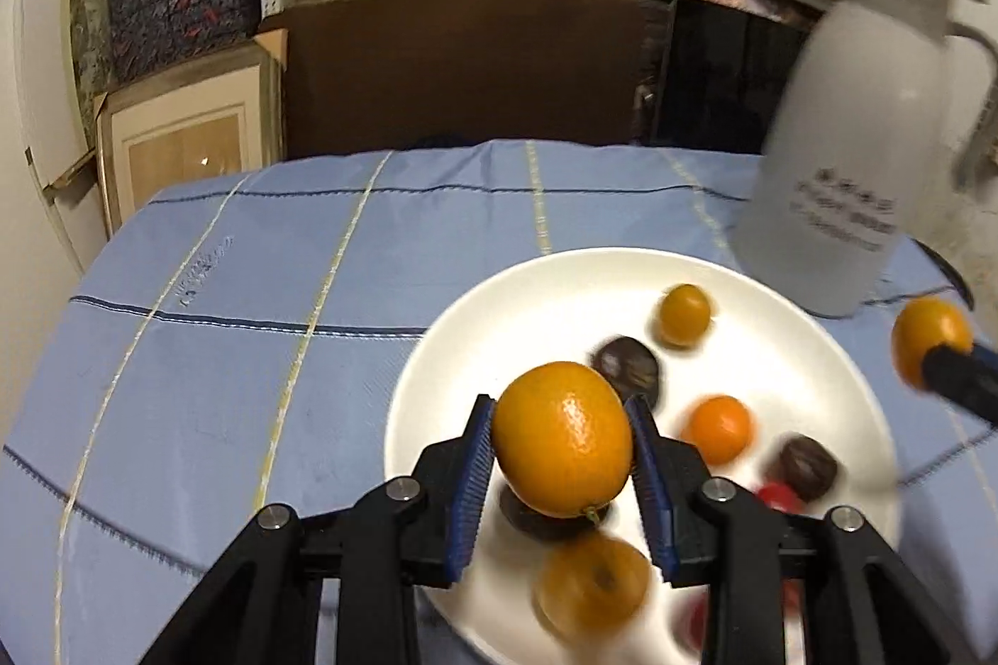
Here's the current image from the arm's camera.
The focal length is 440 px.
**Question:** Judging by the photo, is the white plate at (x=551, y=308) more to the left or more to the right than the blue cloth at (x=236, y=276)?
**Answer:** right

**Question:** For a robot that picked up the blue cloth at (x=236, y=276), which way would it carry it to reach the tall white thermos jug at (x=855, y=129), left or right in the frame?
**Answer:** right

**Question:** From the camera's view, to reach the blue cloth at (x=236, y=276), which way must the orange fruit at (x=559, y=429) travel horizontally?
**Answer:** left

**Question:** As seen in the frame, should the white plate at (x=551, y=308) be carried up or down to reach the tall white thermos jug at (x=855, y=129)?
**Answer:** up

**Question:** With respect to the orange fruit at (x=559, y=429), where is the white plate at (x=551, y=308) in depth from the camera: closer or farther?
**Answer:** farther

